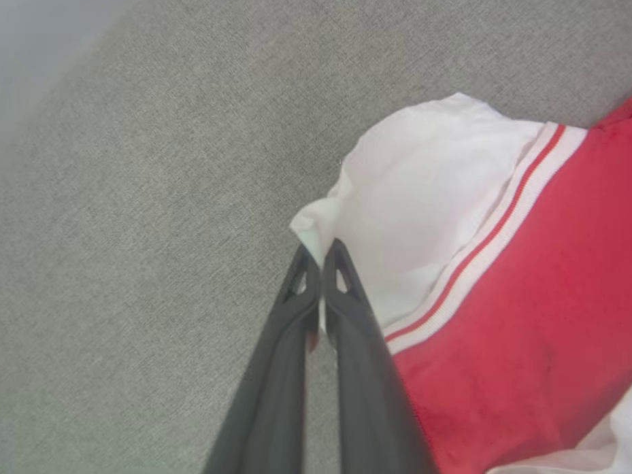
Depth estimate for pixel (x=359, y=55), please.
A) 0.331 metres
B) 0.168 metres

B

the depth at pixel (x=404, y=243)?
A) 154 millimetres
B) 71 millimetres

A

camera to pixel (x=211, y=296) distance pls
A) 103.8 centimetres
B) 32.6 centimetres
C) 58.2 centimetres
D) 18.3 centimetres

D

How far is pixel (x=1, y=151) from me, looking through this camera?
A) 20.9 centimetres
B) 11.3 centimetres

A

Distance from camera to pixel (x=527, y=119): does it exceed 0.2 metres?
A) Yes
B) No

B

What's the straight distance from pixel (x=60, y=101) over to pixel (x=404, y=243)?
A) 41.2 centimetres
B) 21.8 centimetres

B

